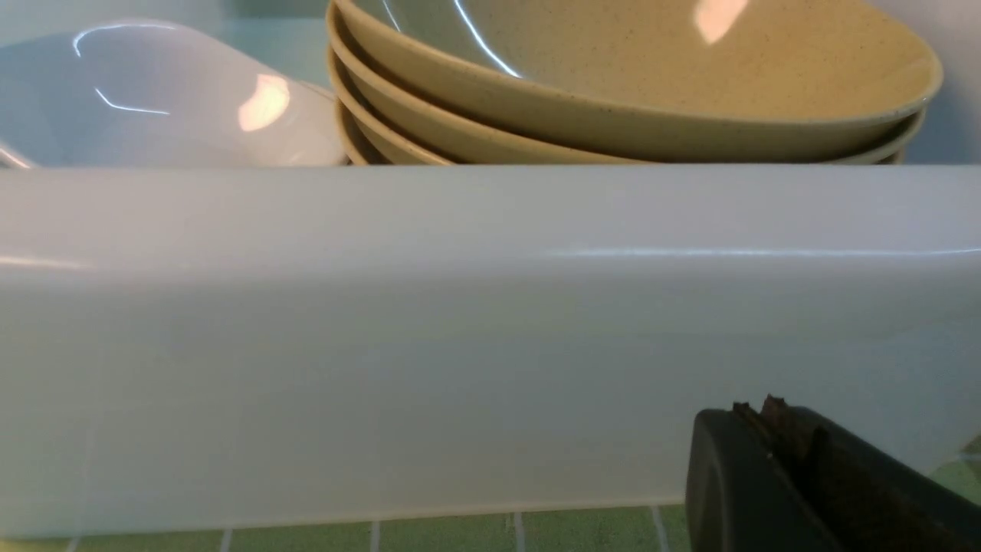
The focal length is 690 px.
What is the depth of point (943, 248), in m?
0.15
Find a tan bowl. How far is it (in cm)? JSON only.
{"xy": [683, 79], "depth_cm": 33.7}
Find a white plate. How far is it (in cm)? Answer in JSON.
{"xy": [131, 93], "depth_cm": 28.8}
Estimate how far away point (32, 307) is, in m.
0.13
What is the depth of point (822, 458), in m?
0.10
